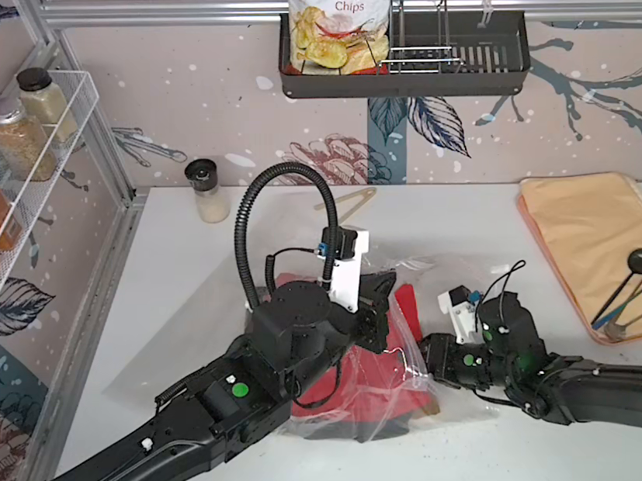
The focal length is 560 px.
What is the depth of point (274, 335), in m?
0.506
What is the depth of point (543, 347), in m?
0.739
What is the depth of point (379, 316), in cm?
61.6
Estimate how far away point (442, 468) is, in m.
0.860
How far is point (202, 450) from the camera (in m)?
0.490
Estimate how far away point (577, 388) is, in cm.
63.7
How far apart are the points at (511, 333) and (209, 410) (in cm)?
37.7
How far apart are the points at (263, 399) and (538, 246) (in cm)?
75.2
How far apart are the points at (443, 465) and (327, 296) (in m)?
0.458
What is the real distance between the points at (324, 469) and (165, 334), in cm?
35.2
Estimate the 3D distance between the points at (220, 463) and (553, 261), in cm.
77.7
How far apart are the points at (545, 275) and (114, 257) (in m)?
0.867
